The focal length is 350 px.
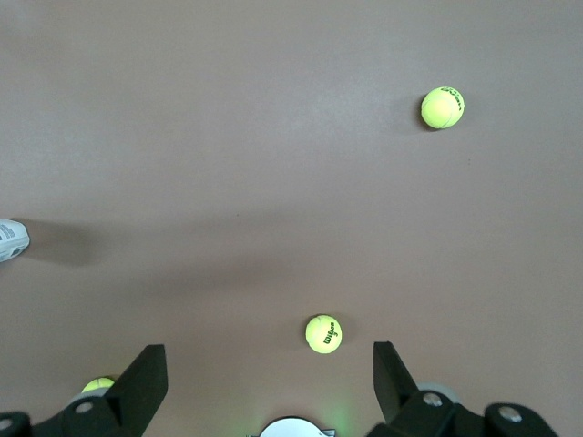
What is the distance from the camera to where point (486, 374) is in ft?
2.329

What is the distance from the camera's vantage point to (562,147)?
625 mm

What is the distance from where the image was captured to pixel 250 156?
63.3 centimetres

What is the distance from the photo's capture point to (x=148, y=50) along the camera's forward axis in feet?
1.972

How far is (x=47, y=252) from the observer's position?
2.197 ft

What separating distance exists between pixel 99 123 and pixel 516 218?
0.781 meters

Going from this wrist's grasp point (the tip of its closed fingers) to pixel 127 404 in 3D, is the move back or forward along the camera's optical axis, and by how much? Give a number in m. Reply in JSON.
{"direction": "back", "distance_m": 0.048}

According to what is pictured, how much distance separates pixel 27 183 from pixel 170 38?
37.5cm

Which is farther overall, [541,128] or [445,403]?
[541,128]

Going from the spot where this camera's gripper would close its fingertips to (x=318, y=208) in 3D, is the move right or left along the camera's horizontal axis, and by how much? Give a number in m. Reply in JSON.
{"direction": "right", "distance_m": 0.056}

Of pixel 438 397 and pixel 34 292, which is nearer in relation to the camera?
pixel 438 397

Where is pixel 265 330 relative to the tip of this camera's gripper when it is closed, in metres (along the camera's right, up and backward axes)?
(-0.045, -0.158, -0.533)

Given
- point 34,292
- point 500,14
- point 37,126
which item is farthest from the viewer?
point 34,292

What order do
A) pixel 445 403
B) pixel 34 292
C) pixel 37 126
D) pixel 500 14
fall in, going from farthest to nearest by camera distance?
1. pixel 34 292
2. pixel 37 126
3. pixel 500 14
4. pixel 445 403

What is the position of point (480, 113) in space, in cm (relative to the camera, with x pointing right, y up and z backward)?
(32.9, 18.8, -61.6)

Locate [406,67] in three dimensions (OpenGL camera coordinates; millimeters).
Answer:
(195, 262, -604)

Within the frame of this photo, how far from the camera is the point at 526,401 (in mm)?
721

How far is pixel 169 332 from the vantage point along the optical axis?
0.699m

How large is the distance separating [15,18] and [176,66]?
0.278m

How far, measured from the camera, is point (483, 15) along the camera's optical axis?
587mm

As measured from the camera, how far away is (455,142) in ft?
2.055

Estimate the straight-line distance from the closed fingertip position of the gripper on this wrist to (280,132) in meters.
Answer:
0.510

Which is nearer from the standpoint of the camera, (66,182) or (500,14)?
(500,14)

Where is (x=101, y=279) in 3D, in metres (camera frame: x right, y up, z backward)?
(-0.373, -0.115, -0.679)

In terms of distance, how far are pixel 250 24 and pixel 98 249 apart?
49.6cm

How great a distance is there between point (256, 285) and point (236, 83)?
1.217 ft

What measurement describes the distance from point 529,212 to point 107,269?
2.636 feet
